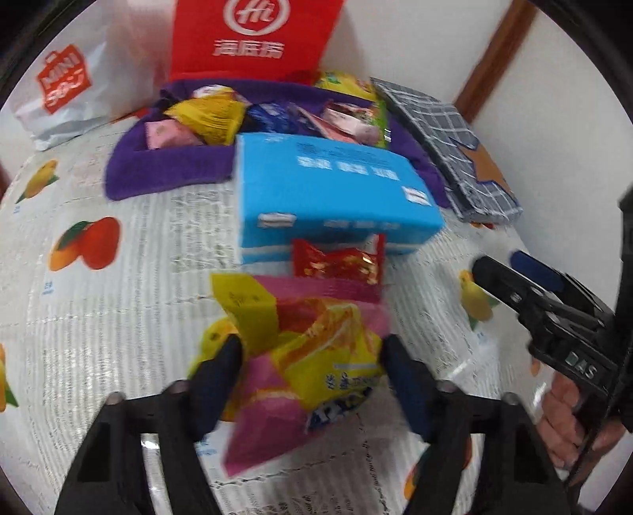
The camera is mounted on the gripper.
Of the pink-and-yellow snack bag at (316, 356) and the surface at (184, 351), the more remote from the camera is the surface at (184, 351).
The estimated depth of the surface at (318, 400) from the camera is 8.5cm.
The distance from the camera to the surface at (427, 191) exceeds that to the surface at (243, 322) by 8.2cm.
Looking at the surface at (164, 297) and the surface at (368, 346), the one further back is the surface at (164, 297).
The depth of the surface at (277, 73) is 26.5cm.
